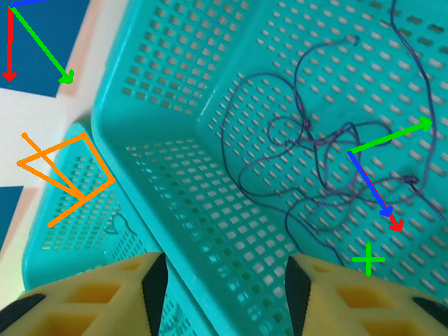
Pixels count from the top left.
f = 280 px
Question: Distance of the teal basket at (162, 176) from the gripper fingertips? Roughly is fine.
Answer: Something like 0.15 m.

